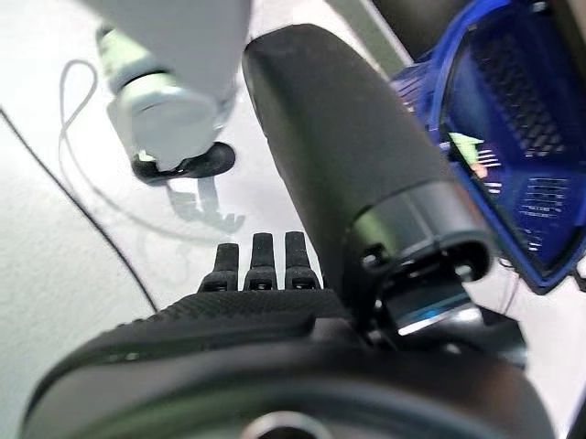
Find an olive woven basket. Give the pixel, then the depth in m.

no olive woven basket in view

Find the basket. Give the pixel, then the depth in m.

513,137, 0.540 m

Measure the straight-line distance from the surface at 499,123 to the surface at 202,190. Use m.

approximately 0.574 m

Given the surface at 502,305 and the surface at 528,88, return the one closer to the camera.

the surface at 528,88

